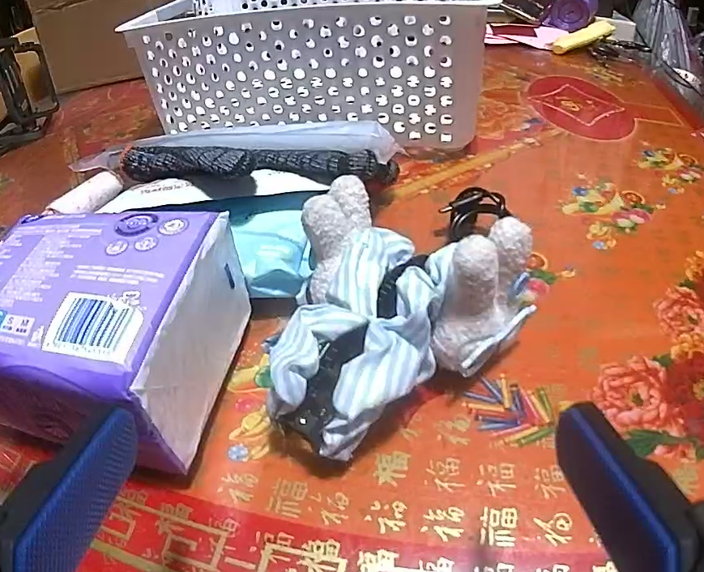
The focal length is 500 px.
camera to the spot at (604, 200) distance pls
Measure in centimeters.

approximately 31.1 centimetres

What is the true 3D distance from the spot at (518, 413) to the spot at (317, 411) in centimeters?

approximately 8.8 centimetres

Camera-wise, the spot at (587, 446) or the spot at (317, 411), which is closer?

the spot at (587, 446)

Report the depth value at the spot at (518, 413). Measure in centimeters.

approximately 20.0 centimetres

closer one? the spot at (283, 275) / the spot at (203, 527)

the spot at (203, 527)

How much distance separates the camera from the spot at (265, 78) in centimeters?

approximately 33.3 centimetres

